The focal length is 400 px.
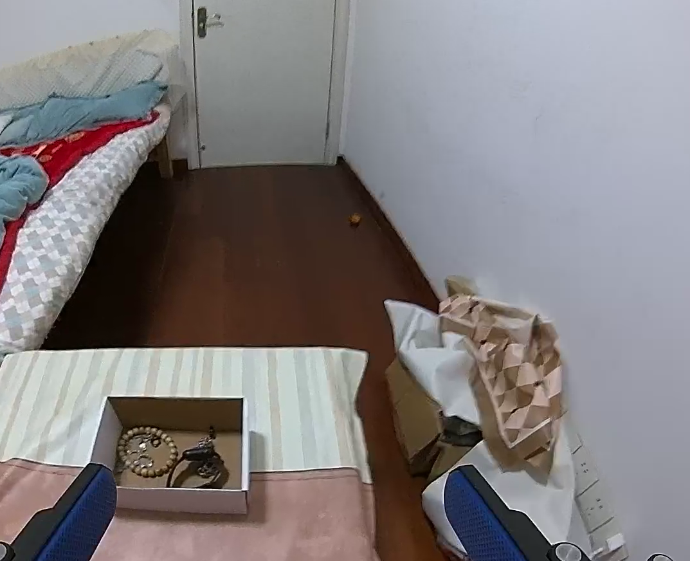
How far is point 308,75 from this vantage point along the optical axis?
203.8 cm

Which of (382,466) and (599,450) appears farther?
(382,466)

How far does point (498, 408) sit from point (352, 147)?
1.751 m

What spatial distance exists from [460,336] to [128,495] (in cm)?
79.5

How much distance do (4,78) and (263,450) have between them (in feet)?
7.909

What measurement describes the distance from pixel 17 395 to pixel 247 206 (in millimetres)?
1526

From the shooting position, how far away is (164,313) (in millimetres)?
1187

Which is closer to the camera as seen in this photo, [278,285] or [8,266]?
[8,266]

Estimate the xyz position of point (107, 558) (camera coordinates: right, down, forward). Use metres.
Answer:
(-0.241, 0.283, 0.281)

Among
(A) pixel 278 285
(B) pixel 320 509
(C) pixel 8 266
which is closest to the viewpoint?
(B) pixel 320 509

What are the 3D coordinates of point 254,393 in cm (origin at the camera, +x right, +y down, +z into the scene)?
(-11.8, 14.7, 49.6)

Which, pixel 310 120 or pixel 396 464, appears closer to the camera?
pixel 396 464

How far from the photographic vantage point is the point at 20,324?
516mm

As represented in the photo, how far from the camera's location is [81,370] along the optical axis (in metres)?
0.472

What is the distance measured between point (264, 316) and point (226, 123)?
1.400m

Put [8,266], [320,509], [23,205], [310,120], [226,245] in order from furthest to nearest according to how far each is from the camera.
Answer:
[310,120]
[226,245]
[23,205]
[8,266]
[320,509]

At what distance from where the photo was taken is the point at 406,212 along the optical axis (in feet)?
5.140

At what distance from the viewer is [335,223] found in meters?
1.794

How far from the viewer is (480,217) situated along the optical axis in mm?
1058

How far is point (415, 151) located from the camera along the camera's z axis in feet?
4.700

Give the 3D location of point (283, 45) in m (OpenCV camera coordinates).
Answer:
(-0.269, -1.309, 1.900)

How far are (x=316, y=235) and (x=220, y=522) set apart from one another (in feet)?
4.639

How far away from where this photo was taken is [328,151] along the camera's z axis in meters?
2.368
